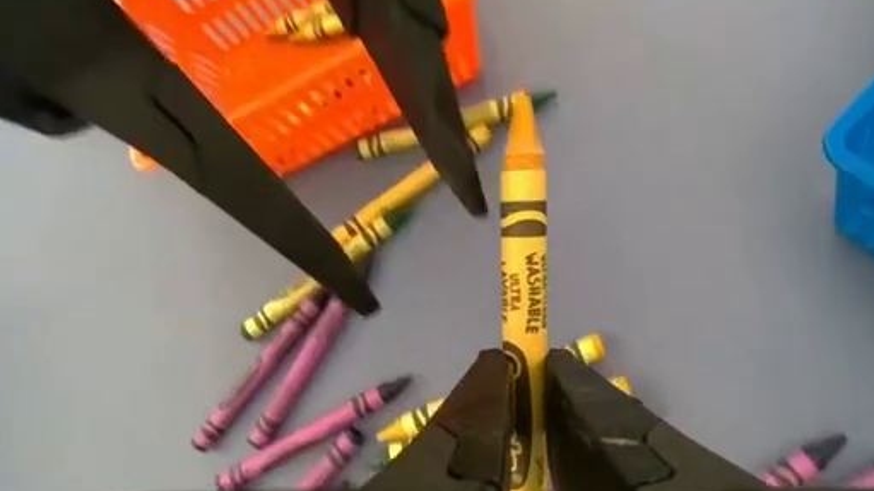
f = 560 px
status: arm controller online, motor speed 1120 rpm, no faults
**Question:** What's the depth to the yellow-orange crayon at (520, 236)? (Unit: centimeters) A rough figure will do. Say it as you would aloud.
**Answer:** ten centimetres

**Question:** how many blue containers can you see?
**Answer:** just one

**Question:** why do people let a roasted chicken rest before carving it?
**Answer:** resting helps the meat hold on to its juices when you cut it.

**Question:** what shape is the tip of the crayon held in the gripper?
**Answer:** a tapered cone

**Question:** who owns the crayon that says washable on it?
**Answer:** i can't tell who owns it from a photo.

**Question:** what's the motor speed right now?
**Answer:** the motor speed is 1120 rpm.

